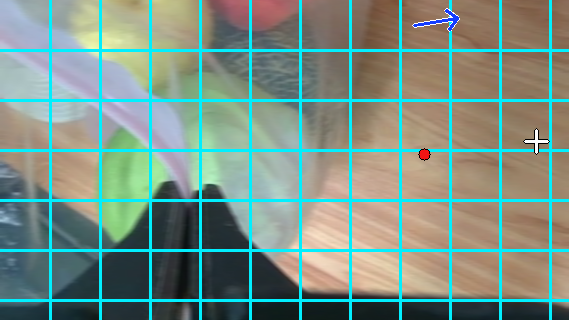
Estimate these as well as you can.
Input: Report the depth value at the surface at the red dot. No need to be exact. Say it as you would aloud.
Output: forty-one centimetres
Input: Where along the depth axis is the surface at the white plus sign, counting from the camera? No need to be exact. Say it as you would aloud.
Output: thirty-eight centimetres
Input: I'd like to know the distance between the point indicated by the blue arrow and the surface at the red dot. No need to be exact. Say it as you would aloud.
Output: nine centimetres
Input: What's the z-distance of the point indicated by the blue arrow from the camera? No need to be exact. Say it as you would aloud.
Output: thirty-eight centimetres
